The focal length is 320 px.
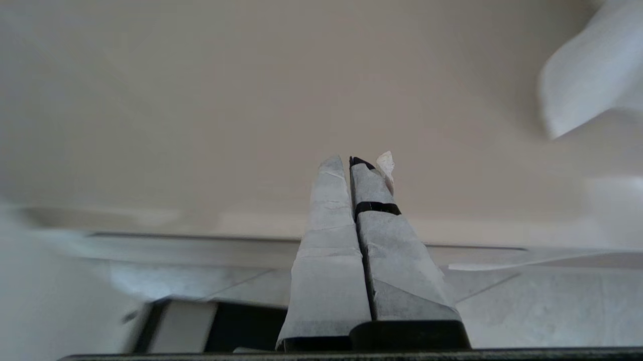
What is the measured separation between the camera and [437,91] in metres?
0.31

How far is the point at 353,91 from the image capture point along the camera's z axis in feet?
1.00

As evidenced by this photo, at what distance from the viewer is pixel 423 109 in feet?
1.01

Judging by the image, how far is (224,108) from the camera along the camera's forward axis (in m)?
0.31

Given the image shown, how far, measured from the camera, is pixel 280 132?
0.997ft

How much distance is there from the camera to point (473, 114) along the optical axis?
30.9 cm

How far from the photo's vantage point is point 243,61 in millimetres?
313

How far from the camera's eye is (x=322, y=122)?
0.30 meters

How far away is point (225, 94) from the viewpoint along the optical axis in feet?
1.02
